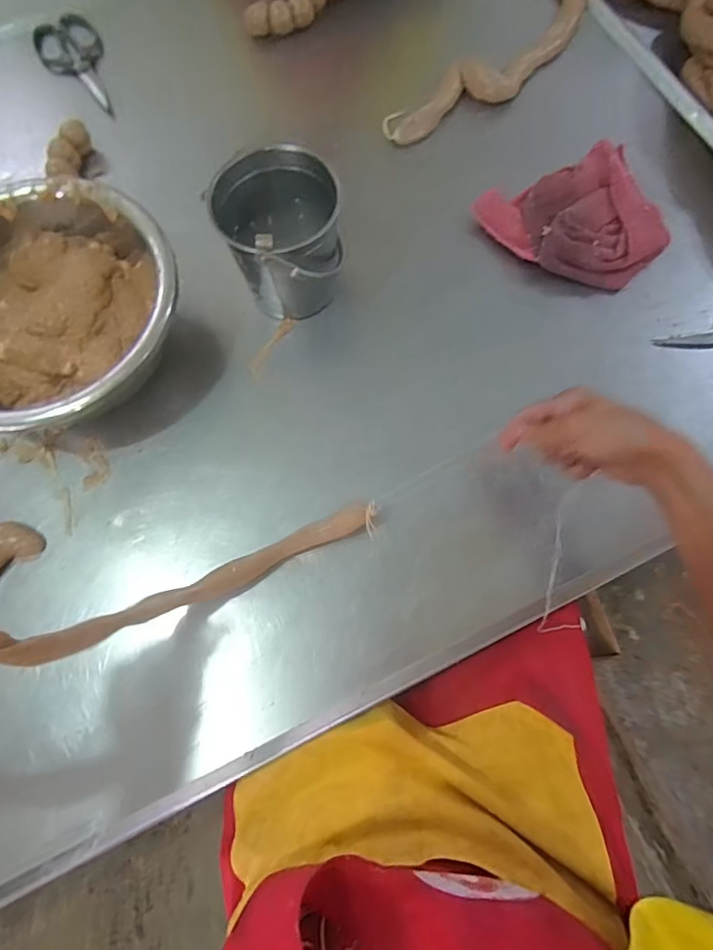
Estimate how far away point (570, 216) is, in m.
0.618
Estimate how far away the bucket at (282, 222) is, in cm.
58.4
